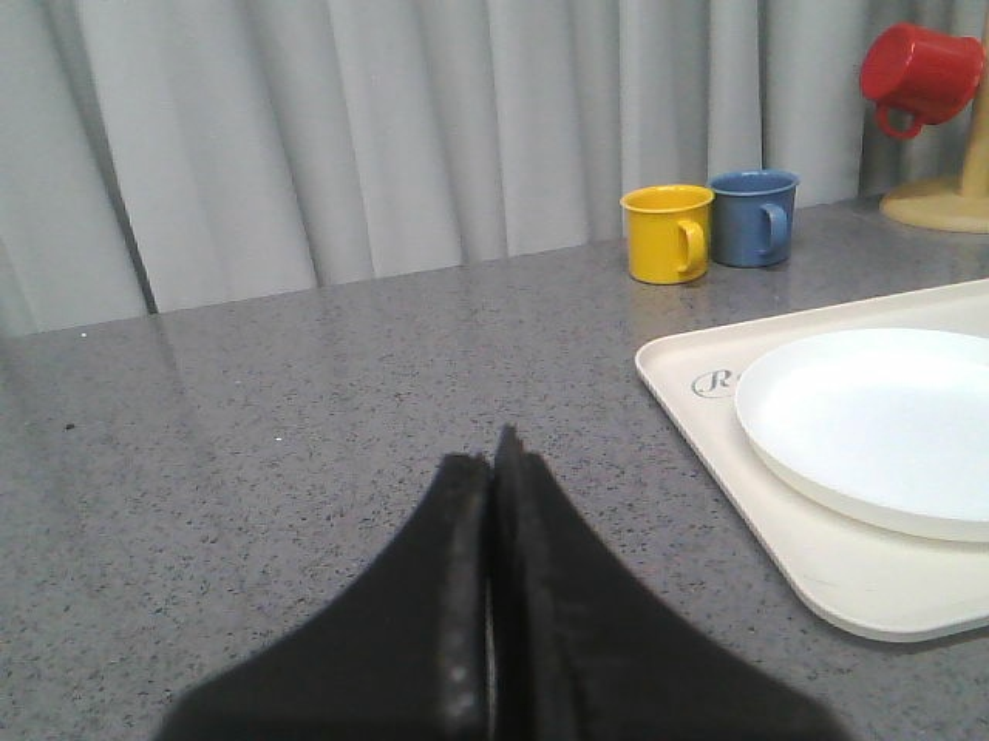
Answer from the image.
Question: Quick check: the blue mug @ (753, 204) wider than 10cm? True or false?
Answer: False.

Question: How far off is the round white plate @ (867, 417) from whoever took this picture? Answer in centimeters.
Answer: ~42.2cm.

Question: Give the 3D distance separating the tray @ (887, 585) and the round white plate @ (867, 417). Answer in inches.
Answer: ~5.0in.

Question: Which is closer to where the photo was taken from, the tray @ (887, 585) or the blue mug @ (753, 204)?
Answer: The tray.

